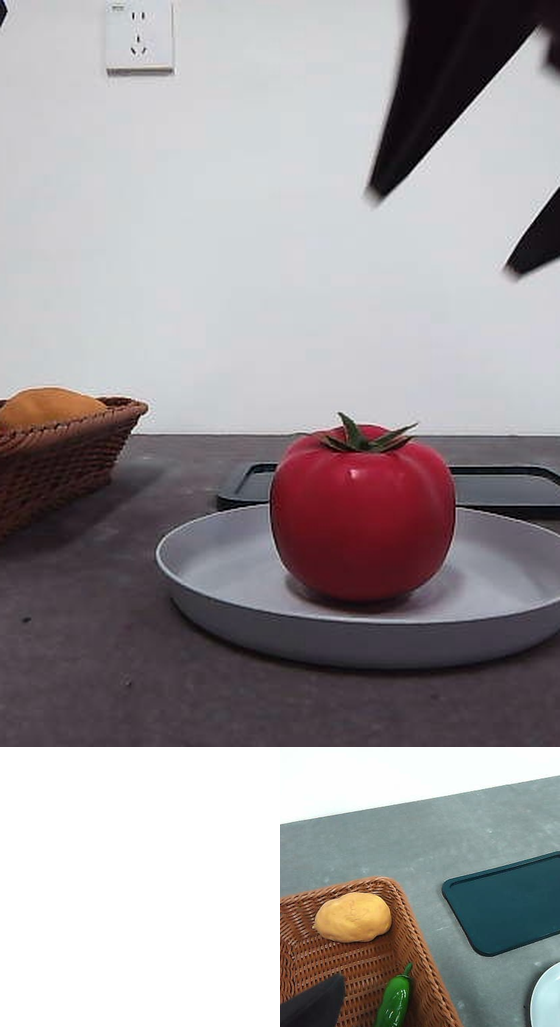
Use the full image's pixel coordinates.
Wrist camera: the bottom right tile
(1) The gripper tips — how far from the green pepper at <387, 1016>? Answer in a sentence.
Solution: The distance separating the green pepper at <387, 1016> from the fingertips is 23.6 cm.
